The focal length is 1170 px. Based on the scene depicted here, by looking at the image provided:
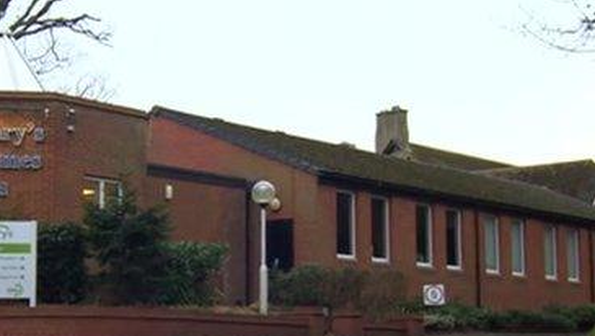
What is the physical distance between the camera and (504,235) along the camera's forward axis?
40.5 m

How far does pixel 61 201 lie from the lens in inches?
987

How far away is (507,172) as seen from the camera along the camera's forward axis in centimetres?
6196

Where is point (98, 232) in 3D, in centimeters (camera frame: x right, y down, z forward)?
(-372, 120, 2174)

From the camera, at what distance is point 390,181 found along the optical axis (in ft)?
116

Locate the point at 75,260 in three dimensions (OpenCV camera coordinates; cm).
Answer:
(-423, 176, 2211)

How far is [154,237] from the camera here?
861 inches

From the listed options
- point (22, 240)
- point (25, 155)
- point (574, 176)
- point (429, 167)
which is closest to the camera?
point (22, 240)

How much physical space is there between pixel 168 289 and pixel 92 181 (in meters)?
4.77

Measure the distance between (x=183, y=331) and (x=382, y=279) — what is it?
8.86m

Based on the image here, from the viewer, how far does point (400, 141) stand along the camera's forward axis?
56174 mm

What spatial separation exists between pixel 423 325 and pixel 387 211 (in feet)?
22.3

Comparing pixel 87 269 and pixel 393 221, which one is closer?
pixel 87 269

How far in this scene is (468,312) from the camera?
3314cm

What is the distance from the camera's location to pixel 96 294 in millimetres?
21936

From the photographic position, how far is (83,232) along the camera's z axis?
72.2 feet

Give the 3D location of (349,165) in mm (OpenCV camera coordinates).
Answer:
(1573, -71, 35705)

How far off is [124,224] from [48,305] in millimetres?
2277

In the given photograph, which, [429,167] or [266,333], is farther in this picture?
[429,167]

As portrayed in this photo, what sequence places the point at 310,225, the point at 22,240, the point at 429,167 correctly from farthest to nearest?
the point at 429,167
the point at 310,225
the point at 22,240

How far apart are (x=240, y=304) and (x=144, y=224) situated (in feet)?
29.7

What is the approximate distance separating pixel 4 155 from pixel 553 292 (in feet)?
78.6

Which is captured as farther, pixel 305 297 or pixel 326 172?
pixel 326 172
